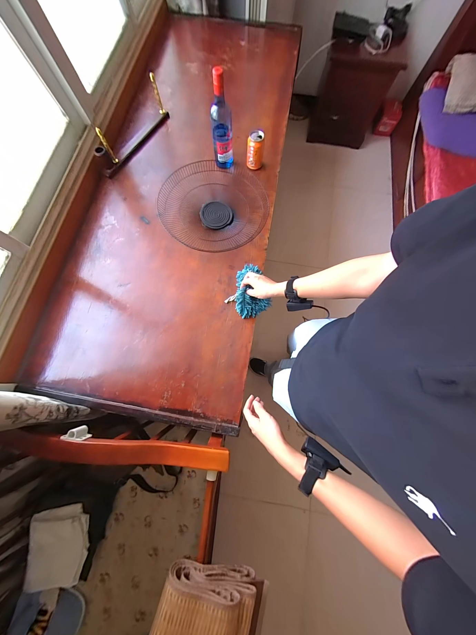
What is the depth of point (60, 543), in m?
0.708
